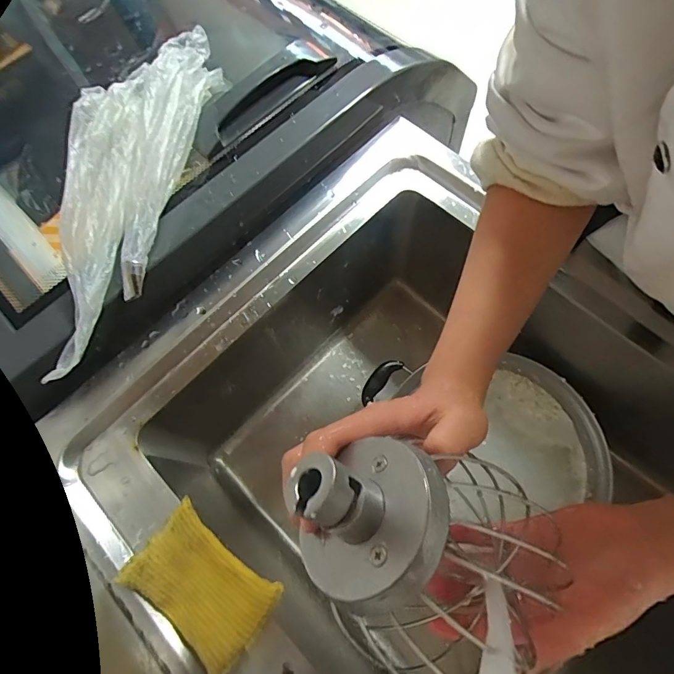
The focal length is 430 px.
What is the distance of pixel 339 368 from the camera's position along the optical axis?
648 mm

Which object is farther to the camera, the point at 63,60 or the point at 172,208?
the point at 63,60

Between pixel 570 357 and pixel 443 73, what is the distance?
404mm

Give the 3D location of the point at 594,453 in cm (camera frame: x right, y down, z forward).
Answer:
(31.4, 14.3, 52.3)

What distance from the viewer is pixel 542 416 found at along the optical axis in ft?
1.821

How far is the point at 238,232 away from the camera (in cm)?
47.3

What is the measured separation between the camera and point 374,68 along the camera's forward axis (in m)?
0.484

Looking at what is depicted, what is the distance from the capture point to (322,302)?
0.561 meters

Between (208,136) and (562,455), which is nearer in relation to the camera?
(208,136)

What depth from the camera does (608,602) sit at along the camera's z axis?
24.0 centimetres

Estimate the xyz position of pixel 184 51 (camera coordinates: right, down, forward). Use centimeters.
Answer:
(-16.0, -29.9, 44.9)

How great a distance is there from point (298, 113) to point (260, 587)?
1.532 feet

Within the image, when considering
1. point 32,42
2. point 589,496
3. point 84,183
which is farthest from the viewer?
point 32,42

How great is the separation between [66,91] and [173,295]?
0.743m

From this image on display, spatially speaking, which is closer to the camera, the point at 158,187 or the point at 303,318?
the point at 158,187

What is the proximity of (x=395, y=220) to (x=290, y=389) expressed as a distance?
28.4 centimetres

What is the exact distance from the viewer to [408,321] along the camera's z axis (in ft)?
2.181

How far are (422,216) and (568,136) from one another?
0.285m

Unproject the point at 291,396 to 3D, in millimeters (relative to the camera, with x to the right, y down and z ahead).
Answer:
(-68, 88, 632)

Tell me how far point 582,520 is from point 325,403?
1.299 ft

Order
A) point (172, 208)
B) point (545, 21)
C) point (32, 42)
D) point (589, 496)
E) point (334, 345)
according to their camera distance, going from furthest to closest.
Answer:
point (32, 42), point (334, 345), point (589, 496), point (172, 208), point (545, 21)

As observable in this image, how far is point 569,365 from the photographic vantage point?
0.520 metres

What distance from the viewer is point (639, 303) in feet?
1.416
